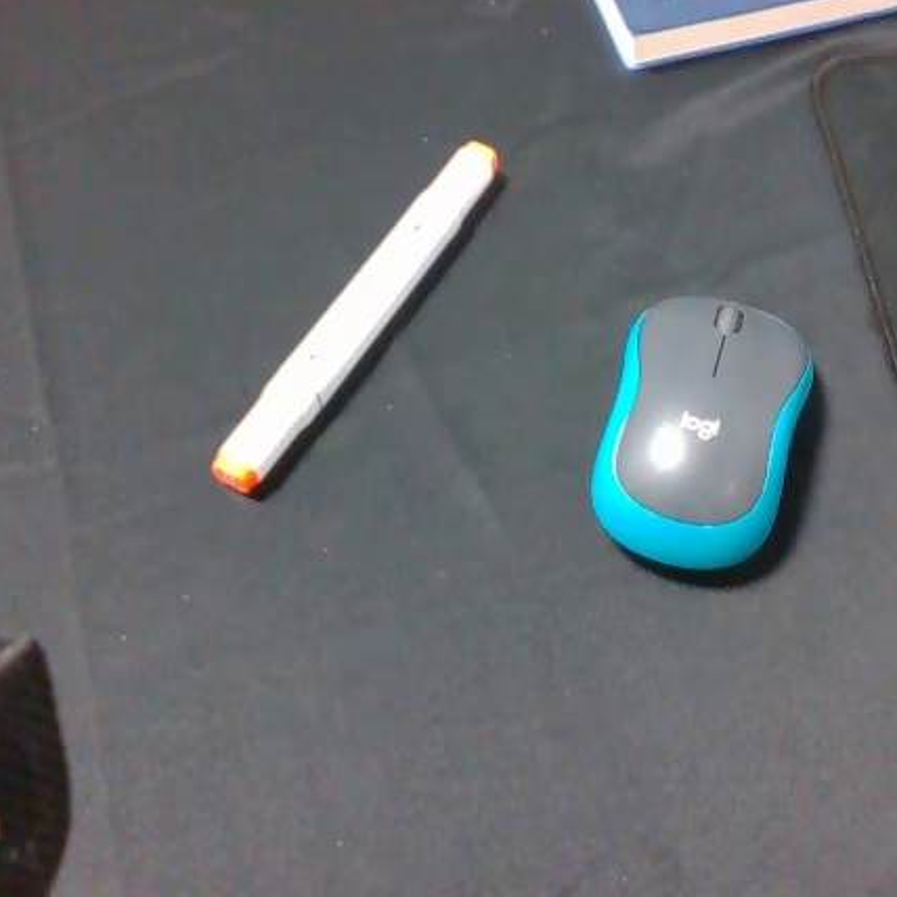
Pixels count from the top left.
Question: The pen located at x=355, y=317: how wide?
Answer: 1.9 cm, roughly.

